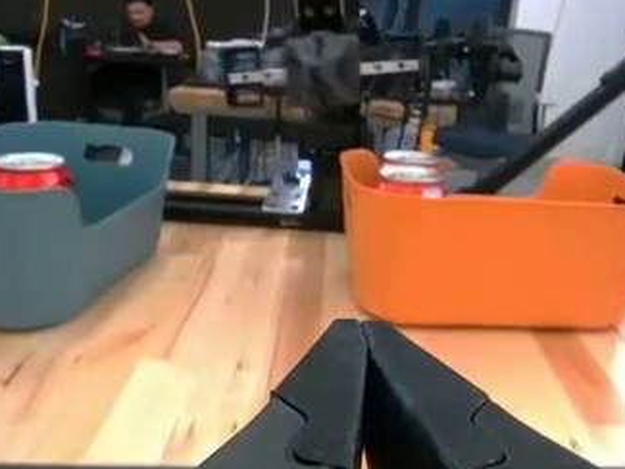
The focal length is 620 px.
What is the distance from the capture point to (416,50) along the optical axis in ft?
1.846

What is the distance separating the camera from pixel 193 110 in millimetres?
2012

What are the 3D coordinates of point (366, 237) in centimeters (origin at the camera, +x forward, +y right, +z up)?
(52.0, 4.4, -0.2)

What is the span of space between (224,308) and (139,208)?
0.435 ft

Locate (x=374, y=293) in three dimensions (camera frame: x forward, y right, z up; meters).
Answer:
(0.535, 0.052, -0.050)

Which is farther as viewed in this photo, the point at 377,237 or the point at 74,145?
the point at 74,145

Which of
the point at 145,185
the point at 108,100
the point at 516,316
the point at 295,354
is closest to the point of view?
the point at 295,354

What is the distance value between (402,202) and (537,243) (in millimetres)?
117

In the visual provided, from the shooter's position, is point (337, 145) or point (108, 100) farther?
point (108, 100)

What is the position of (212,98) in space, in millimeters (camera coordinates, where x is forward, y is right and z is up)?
(2016, -324, 438)

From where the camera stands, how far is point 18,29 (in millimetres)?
3879

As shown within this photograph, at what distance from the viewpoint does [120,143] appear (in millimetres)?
683

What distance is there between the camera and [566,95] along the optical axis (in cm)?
405.8

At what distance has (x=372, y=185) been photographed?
2.137 ft

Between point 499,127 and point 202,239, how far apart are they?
10.322ft

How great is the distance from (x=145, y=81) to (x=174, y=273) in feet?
10.616

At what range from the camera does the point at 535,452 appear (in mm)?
62

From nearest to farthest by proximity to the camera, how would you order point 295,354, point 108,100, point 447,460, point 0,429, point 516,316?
1. point 447,460
2. point 0,429
3. point 295,354
4. point 516,316
5. point 108,100

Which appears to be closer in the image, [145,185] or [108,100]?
[145,185]

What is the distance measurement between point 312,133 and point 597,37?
3877 mm

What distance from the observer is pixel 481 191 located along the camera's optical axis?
74.1cm

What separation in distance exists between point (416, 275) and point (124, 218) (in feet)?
0.864

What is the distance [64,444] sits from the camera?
1.182 ft
